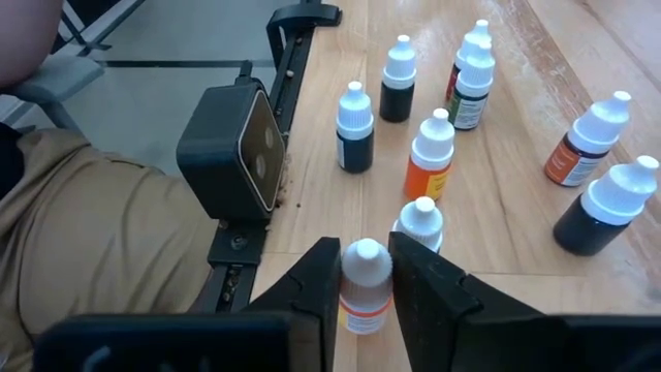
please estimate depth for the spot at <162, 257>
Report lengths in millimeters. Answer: 417
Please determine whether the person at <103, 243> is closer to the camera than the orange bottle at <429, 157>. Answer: No.
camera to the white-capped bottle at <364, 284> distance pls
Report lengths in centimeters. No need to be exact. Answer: 9
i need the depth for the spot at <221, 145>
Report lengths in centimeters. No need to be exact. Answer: 12
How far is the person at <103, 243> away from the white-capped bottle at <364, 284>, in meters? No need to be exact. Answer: 0.43
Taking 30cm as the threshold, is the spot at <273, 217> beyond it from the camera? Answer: No.
